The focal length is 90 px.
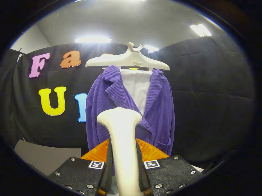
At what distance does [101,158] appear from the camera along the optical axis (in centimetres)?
7.1

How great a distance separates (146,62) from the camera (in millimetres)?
334

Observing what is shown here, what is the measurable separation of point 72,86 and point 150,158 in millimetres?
850

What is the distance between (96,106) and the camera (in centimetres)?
26.4

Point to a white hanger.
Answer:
(128, 60)

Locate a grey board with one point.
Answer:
[44, 156]

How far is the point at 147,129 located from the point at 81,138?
0.783m

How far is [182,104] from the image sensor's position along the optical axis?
65.7cm

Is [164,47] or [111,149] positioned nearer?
[111,149]

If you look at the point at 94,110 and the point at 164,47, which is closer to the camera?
the point at 94,110

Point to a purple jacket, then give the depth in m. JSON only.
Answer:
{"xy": [157, 109], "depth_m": 0.323}

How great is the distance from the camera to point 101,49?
787 mm

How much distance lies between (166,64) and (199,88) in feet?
1.428

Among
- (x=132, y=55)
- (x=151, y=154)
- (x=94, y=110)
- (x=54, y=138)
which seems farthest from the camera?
(x=54, y=138)

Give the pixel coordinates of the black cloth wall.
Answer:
(208, 95)

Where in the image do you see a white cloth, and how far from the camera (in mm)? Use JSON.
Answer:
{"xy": [138, 87], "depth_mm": 316}

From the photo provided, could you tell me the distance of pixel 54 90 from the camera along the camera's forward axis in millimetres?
599

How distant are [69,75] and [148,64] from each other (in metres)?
0.725

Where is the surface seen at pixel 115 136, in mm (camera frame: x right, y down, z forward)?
(-23, 66, 119)

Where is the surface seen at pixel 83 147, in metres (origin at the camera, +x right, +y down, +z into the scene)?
(-0.503, 0.607, 0.719)

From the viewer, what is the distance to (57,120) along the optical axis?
0.607 meters

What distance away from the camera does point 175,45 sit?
64.9 centimetres

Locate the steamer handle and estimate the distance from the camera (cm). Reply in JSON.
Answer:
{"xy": [123, 147], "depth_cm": 10.2}
